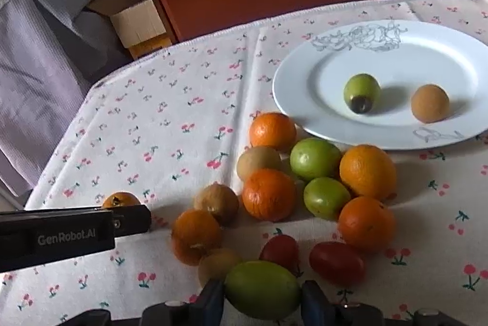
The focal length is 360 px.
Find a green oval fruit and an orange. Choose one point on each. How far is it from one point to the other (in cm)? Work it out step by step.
Green oval fruit: pixel (260, 289), depth ≈ 13.3 cm
Orange: pixel (368, 171), depth ≈ 19.0 cm
Gap across the image ≈ 7.7 cm
Depth gap = 19.0 − 13.3 = 5.7 cm
Distance = √(gap across the image² + depth gap²) = √(7.7² + 5.7²) = 9.6 cm
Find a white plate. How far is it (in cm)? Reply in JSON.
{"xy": [405, 53], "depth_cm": 29.6}
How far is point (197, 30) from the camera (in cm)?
43.9
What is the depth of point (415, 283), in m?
0.17
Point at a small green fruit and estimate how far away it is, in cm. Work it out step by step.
Location: (362, 88)
Edge pixels: (345, 84), (376, 101)
Apparent size = √((376 − 345)² + (101 − 84)²) = 35 px
Physical size ≈ 2.5 cm
Depth = focal length × physical size ÷ apparent size = 360 × 2.5 ÷ 35 = 25.7 cm
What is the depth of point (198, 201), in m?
0.22
